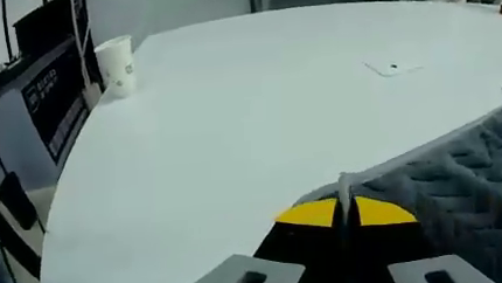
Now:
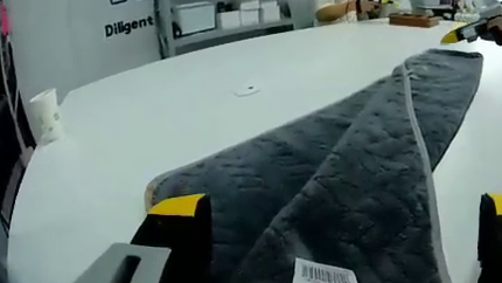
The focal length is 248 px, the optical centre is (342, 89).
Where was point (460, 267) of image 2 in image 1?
out of view
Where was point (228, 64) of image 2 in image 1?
[350, 29]
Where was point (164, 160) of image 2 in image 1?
[301, 161]
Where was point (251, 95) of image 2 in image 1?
[397, 76]
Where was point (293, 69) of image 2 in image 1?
[433, 50]
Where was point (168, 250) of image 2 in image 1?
on the gripper
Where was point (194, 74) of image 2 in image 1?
[311, 34]
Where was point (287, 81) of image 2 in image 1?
[434, 65]
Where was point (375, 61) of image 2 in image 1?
out of view
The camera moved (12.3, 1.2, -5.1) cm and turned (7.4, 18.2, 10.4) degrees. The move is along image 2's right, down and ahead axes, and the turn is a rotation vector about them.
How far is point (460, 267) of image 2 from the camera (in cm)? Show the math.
In image 1: out of view, so can't triangulate
Estimated depth ≈ 11.5 cm
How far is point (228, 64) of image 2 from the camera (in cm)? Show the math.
In image 1: (350, 29)
Lens distortion: too large to triangulate
Estimated depth ≈ 61.0 cm
